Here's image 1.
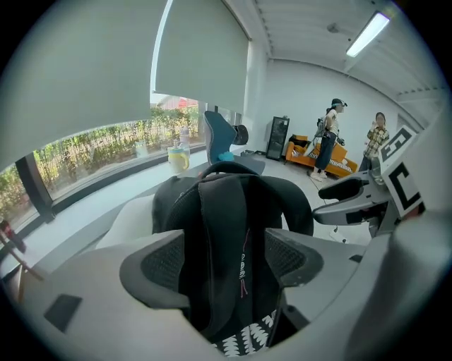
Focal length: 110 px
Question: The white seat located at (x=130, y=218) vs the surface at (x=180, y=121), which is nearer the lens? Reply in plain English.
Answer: Of the two, the white seat located at (x=130, y=218) and the surface at (x=180, y=121), the one nearest the camera is the white seat located at (x=130, y=218).

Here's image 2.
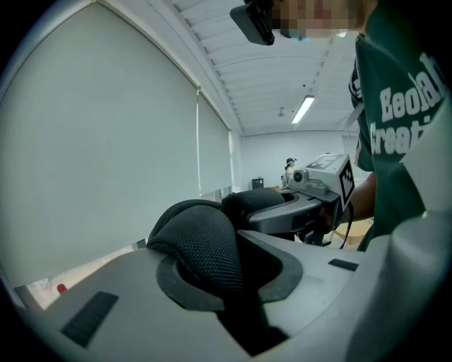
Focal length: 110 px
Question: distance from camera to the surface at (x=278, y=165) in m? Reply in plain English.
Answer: Looking through the camera, the surface at (x=278, y=165) is about 3.94 m away.

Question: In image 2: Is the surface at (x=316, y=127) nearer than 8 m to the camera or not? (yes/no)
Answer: yes

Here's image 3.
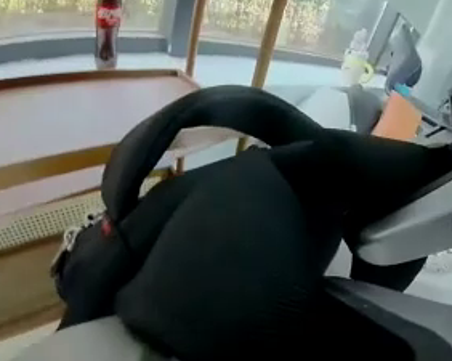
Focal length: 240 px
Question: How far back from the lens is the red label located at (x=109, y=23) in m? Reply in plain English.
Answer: The camera is separated from the red label located at (x=109, y=23) by 0.51 m.

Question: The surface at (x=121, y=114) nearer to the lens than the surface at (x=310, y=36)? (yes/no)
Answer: yes

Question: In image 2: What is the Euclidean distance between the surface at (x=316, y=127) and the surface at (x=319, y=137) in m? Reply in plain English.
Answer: Measured point to point, the surface at (x=316, y=127) and the surface at (x=319, y=137) are 0.46 m apart.

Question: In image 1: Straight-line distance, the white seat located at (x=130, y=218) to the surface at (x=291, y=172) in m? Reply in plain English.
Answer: The vector from the white seat located at (x=130, y=218) to the surface at (x=291, y=172) has a length of 2.50 m.

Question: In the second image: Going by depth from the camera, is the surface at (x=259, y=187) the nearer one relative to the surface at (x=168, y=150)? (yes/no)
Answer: no

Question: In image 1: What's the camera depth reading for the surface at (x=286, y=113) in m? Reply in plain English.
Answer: Looking through the camera, the surface at (x=286, y=113) is about 2.50 m away.

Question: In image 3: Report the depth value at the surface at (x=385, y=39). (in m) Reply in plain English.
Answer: The surface at (x=385, y=39) sits 1.56 m from the camera.

